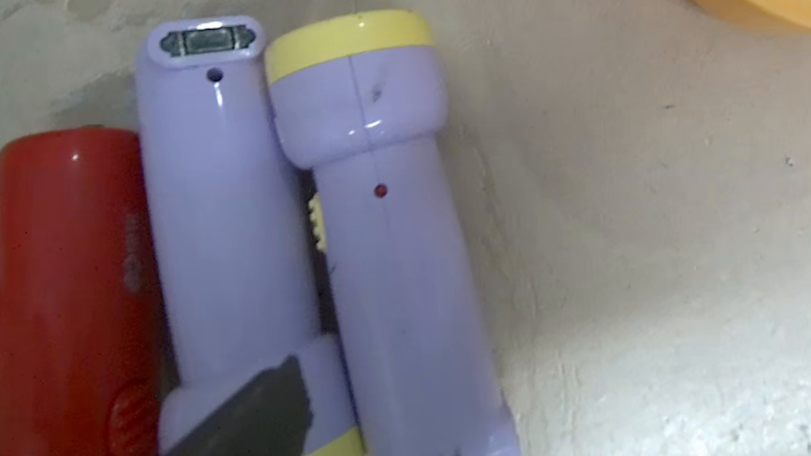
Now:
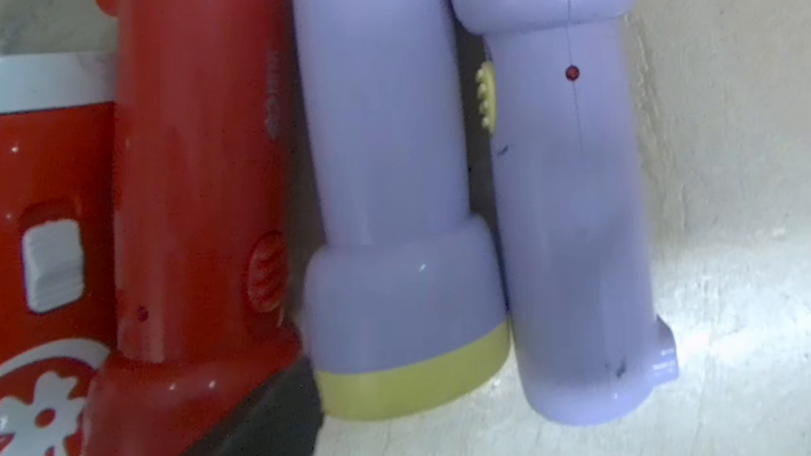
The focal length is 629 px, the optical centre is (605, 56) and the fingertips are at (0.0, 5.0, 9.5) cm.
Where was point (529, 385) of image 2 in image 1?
out of view
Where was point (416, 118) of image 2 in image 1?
[256, 252]
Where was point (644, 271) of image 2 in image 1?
[477, 359]
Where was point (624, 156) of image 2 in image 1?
[445, 254]
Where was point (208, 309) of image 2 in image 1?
out of view
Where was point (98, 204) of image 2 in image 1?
out of view
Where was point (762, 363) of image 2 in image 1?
[625, 434]
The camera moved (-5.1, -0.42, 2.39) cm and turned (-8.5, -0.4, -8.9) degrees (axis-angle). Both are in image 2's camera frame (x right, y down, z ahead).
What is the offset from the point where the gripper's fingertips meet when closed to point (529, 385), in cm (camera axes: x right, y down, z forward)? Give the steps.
In image 1: out of view, so can't triangulate
Estimated depth ≈ 14.6 cm
Right of the camera ≈ -1.8 cm
Down from the camera ≈ 7.2 cm
Offset = (right, down, depth) - fingertips = (-1.8, 7.2, 14.6) - (0.0, 5.0, 9.5) = (-1.8, 2.2, 5.1) cm
If I closed now, would that point be between the fingertips? no
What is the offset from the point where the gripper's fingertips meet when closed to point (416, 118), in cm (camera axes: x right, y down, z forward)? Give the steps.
In image 1: (256, 252)
Lens distortion: small
Without the rotation = (256, 252) rotated by (8.5, 0.4, 8.9) degrees = (253, 100)
Disparity in x = 253 - 416 = -163 px
Pixels from centre = 253 - 605 = -352 px
Depth = (focal length · move right - pixels from centre · move ahead) / disparity = (629 · (-5.1) - (-352) · 2.39) / (-163) = (-3207.9 - (-841.28)) / (-163) = -2366.62 / (-163) = 14.5 cm
Right of the camera = (x - centre x) · depth / focal length = (416 - 605) · 14.5 / 629 = -4.4 cm
Down from the camera = (y - centre y) · depth / focal length = (118 - 56) · 14.5 / 629 = 1.4 cm
Offset = (right, down, depth) - fingertips = (-4.4, 1.4, 14.5) - (0.0, 5.0, 9.5) = (-4.4, -3.6, 5.0) cm
If I closed now, would that point be between the fingertips? no
